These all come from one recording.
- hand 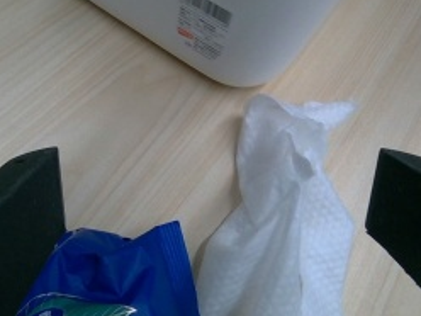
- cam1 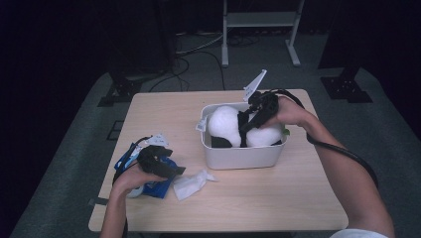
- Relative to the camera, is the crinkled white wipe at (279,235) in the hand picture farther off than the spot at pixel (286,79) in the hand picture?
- no
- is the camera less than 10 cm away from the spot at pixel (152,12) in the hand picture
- no
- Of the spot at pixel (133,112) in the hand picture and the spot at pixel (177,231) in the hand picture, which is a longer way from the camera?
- For the spot at pixel (133,112) in the hand picture versus the spot at pixel (177,231) in the hand picture, the deeper object is the spot at pixel (133,112) in the hand picture.
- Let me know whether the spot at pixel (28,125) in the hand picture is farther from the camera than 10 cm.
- yes
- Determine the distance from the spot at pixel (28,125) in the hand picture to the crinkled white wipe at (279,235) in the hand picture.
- Going straight from the spot at pixel (28,125) in the hand picture to the crinkled white wipe at (279,235) in the hand picture covers 13.7 cm.
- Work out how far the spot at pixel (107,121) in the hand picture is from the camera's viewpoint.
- The spot at pixel (107,121) in the hand picture sits 19.7 cm from the camera.
